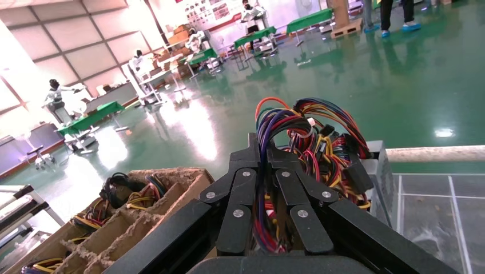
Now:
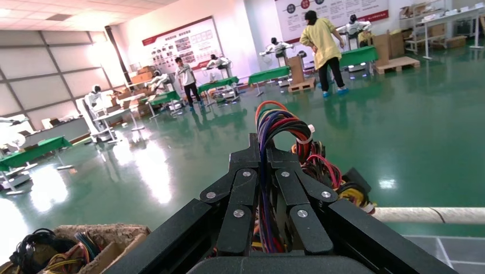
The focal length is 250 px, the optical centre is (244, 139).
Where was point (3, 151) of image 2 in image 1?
[71, 117]
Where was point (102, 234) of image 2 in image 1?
[166, 176]
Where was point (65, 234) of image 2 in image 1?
[136, 178]
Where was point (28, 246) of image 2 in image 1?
[111, 186]
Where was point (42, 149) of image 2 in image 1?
[101, 113]
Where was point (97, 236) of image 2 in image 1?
[163, 178]
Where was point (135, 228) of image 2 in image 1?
[194, 170]
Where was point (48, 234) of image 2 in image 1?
[123, 177]
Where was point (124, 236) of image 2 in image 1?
[186, 177]
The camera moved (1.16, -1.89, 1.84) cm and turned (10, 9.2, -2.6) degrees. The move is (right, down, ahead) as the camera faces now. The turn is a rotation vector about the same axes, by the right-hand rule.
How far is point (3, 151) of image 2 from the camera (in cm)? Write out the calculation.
Same point in image 1: (71, 117)
Lens distortion: small
Without the rotation = (71, 117) rotated by (-10, -9.2, 2.6) degrees = (5, 151)
Shift in x = 5 − 3 = 2 px, too small to triangulate
Depth ≈ 465.3 cm
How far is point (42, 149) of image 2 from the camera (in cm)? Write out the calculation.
Same point in image 1: (101, 113)
Lens distortion: small
Without the rotation = (101, 113) rotated by (-10, -9.2, 2.6) degrees = (43, 148)
Shift in x = 43 − 42 = 1 px, too small to triangulate
Depth ≈ 460.0 cm
